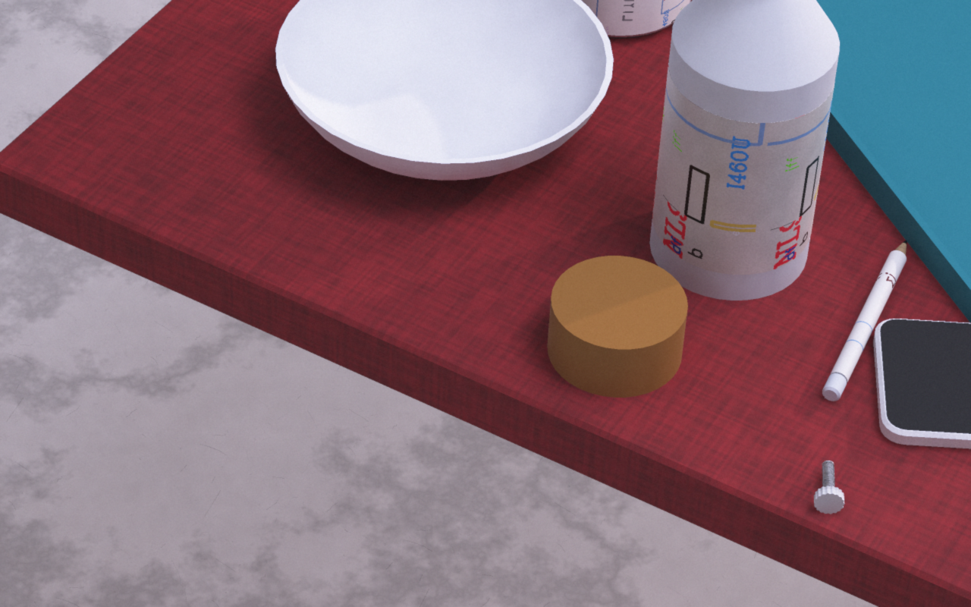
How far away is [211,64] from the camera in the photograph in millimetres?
1355

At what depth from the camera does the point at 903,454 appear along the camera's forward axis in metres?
1.189

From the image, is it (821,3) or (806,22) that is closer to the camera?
(806,22)

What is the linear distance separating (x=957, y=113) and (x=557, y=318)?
25.6 centimetres

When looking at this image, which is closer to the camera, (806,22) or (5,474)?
(806,22)

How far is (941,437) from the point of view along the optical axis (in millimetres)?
1187

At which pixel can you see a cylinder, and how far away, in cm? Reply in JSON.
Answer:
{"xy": [617, 326], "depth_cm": 119.7}

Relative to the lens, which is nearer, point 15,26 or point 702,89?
point 702,89

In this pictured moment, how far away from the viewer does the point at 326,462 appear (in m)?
2.046

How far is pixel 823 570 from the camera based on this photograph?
3.837 feet

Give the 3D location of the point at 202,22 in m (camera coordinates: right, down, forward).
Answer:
(-0.133, -0.132, 1.377)

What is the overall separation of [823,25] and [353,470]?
2.998ft

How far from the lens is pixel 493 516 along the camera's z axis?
201.5 centimetres

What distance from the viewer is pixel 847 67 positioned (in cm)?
136.7

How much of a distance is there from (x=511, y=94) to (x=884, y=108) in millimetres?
172

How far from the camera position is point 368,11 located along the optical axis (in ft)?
4.448

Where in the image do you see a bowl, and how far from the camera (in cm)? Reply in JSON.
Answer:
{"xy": [444, 80], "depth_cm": 134.7}

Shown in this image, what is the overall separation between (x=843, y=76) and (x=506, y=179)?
0.175 m

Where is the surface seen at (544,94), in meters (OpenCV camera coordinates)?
(0.027, -0.095, 1.336)
